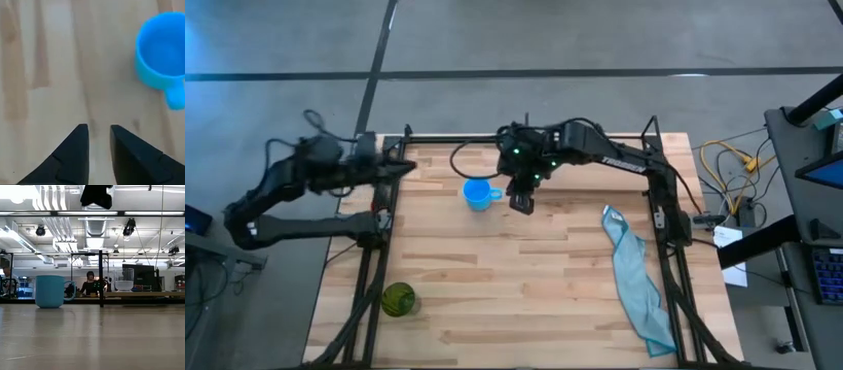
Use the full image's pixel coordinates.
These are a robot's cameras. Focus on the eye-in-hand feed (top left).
depth at the spot at (0, 165): 379 millimetres
depth of the spot at (157, 92): 375 millimetres
d(the spot at (36, 107), the bright blue mug at (171, 46)): 238 millimetres
sensor-to-bright blue mug at (171, 46) distance: 361 millimetres
lens-to-spot at (113, 89) distance: 385 millimetres
nearest to cam (the spot at (64, 171)|the spot at (16, 128)): The spot at (64, 171)
the spot at (36, 107) depth: 394 millimetres
